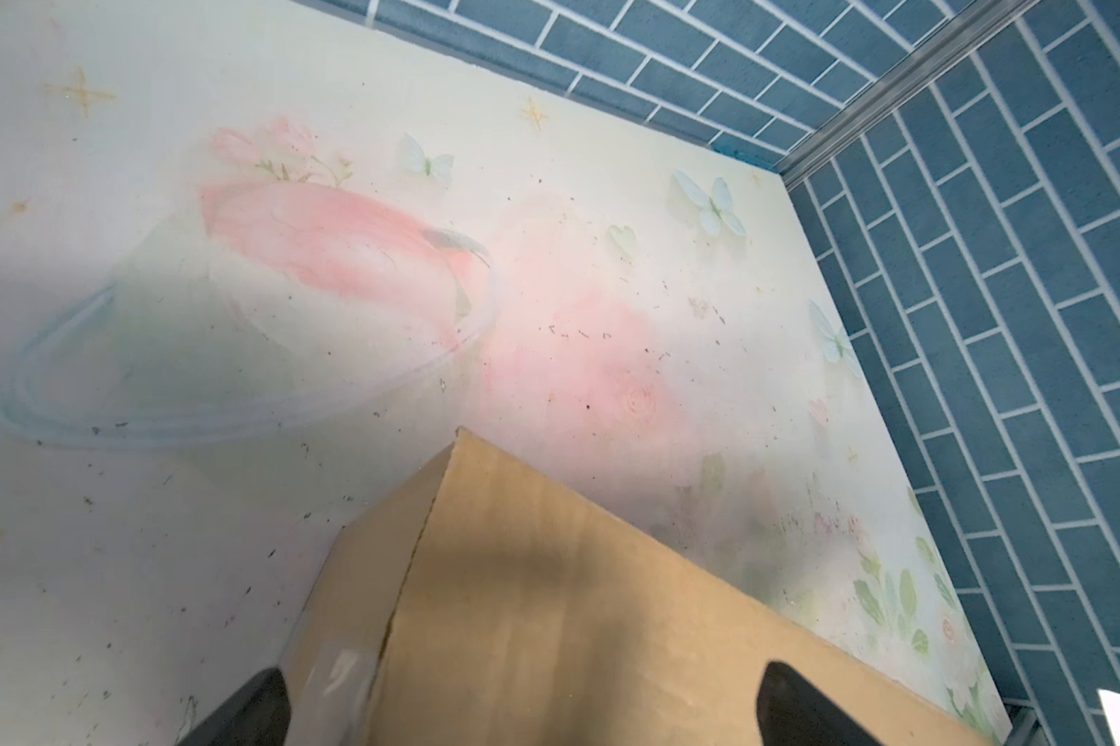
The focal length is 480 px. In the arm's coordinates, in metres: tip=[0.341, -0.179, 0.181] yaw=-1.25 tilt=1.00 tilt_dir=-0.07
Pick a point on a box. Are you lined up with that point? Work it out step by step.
Box: pixel (594, 646)
Going straight down, the gripper lands at: (507, 687)
Offset right in the image ≈ 0.022 m
Offset up in the image ≈ 0.007 m
Image right, in the arm's axes = (cos(yaw), sin(yaw)) = (cos(-1.25), sin(-1.25)) = (0.315, -0.949)
Image up, in the arm's axes = (-sin(yaw), cos(yaw)) = (0.949, 0.315)
Move = offset right × image right + offset up × image up = 0.022 × (0.315, -0.949) + 0.007 × (0.949, 0.315) = (0.014, -0.019) m
Target = tip + move = (0.341, -0.179) + (0.014, -0.019) = (0.355, -0.198) m
Length of the move = √(0.014² + (-0.019)²) = 0.024 m
Lined up (within 0.02 m)? 0.024 ≥ 0.02, so no
